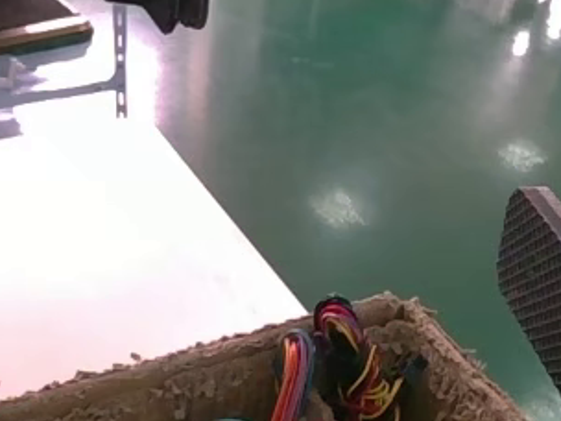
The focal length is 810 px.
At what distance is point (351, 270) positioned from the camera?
1853 millimetres

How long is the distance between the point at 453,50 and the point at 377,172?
790 millimetres

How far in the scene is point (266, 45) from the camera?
2.690 metres

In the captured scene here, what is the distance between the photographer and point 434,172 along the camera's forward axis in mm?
2170

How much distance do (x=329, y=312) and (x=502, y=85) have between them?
2254 millimetres

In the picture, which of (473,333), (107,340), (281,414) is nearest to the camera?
(281,414)

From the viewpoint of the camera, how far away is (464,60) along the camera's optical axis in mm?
2689

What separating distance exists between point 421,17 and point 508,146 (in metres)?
0.825

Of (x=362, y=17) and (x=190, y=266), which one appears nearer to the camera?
(x=190, y=266)

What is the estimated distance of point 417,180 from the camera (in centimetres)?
213.5

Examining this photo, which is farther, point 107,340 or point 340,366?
point 107,340

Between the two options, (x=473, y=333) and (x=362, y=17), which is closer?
(x=473, y=333)

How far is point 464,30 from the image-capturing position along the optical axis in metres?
2.856

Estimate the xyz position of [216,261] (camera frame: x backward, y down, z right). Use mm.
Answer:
(-937, 58, -76)

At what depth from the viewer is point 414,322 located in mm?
493

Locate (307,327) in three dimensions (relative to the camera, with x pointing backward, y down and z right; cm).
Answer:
(-46.2, 6.5, 1.3)

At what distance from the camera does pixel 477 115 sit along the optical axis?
7.916 feet

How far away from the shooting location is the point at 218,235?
38.30 inches

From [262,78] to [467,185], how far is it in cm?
73.7

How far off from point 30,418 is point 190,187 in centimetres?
65.8

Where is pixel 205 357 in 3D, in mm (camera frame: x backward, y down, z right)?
(-447, 80, -42)

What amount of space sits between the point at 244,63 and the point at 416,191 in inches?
30.63

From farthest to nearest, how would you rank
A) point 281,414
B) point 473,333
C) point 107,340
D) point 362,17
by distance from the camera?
1. point 362,17
2. point 473,333
3. point 107,340
4. point 281,414
